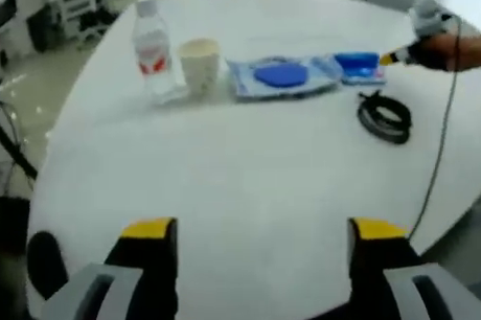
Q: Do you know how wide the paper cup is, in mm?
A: 57mm
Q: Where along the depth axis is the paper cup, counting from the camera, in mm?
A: 319mm
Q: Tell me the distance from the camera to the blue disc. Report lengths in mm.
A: 410mm
